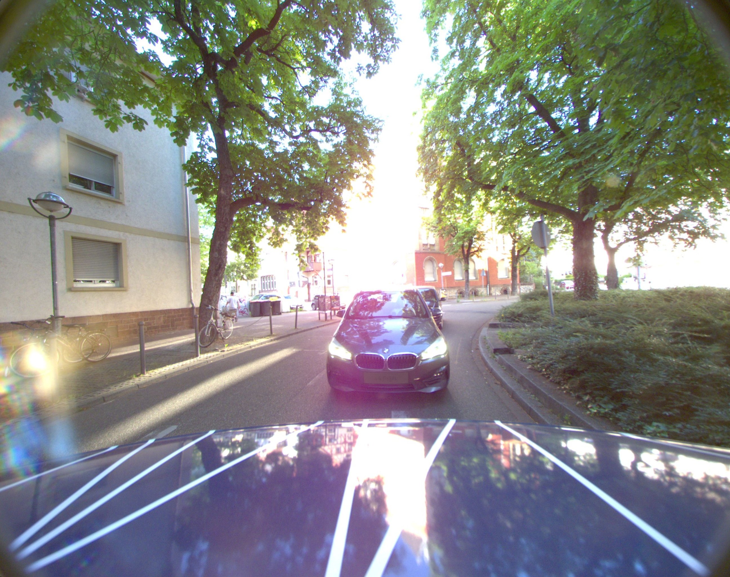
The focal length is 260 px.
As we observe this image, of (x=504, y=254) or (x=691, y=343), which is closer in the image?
(x=691, y=343)

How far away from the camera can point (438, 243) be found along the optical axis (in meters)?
28.3

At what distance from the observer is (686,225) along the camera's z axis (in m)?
13.5

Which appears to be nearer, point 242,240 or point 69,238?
point 69,238

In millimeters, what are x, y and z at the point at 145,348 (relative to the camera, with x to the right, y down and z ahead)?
(-7002, 1825, 8134)

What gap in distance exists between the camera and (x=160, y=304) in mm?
9991

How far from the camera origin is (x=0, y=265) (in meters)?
6.39

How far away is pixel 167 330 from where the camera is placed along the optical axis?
33.1 feet

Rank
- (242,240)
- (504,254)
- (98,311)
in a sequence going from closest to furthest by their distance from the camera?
(98,311) < (242,240) < (504,254)

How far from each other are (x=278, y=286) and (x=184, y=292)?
33.8 metres

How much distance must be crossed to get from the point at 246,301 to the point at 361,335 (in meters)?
16.2

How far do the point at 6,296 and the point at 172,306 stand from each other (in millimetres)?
4108

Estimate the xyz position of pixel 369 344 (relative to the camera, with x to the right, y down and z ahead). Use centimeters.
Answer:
(5, 73, 354)

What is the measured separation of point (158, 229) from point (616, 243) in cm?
2539

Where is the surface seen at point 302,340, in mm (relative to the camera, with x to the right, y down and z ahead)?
(-2248, 1710, 9016)

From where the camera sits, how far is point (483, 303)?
73.0ft

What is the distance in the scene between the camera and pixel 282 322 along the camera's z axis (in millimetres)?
13875

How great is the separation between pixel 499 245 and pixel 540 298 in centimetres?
2194

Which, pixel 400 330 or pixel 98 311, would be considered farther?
pixel 98 311

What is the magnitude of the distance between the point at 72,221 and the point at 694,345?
13.6 metres

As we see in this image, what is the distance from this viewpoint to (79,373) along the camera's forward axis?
5.64 m

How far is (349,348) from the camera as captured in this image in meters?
3.63

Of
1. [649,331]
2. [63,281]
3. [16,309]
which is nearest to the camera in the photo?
[649,331]
